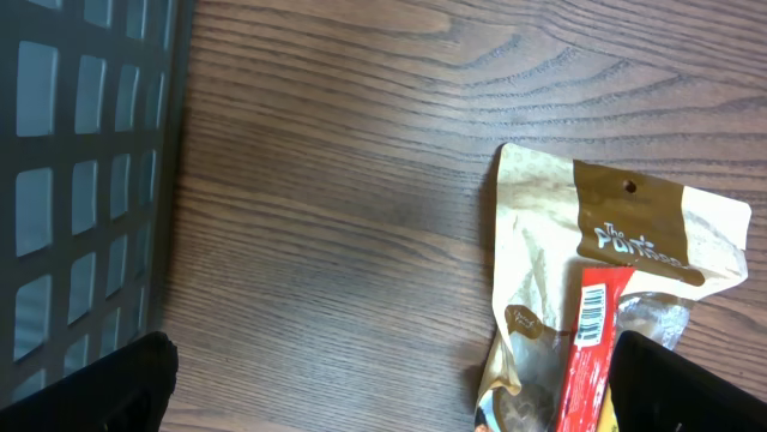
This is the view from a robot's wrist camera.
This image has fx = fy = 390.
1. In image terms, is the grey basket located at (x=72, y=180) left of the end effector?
Yes.
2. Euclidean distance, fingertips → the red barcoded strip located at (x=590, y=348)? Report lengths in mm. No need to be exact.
50 mm.
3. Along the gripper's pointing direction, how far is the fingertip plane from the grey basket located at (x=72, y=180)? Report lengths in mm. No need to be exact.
55 mm.
